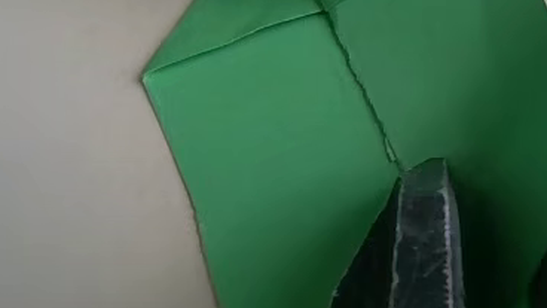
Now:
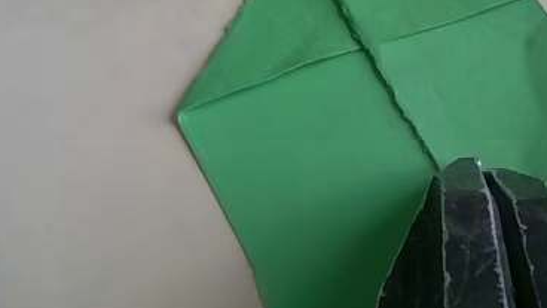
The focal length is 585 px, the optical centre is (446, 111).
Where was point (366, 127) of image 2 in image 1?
[326, 91]
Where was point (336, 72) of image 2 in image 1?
[295, 35]
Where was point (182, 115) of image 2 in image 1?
[147, 77]
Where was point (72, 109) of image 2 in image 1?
[50, 68]
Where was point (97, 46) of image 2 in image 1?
[77, 9]
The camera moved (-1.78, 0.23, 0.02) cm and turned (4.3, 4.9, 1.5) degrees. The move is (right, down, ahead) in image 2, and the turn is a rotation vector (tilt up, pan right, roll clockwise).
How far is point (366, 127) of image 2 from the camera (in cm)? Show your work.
Match in image 1: (326, 91)
Lens distortion: small
Without the rotation = (326, 91) rotated by (-4.3, -4.9, -1.5) degrees = (273, 139)
Disparity in x = 273 − 366 = -93 px
Pixels from centre = 273 − 446 = -173 px
Depth = (focal length × move right − pixels from centre × move ahead) / disparity = (585 × (-1.78) − (-173) × 0.02) / (-93) = (-1041.3 − (-3.46)) / (-93) = -1037.84 / (-93) = 11.2 cm
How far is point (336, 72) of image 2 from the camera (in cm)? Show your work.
Match in image 1: (295, 35)
Lens distortion: small
Without the rotation = (295, 35) rotated by (-4.3, -4.9, -1.5) degrees = (240, 83)
Disparity in x = 240 − 336 = -96 px
Pixels from centre = 240 − 446 = -206 px
Depth = (focal length × move right − pixels from centre × move ahead) / disparity = (585 × (-1.78) − (-206) × 0.02) / (-96) = (-1041.3 − (-4.12)) / (-96) = -1037.18 / (-96) = 10.8 cm
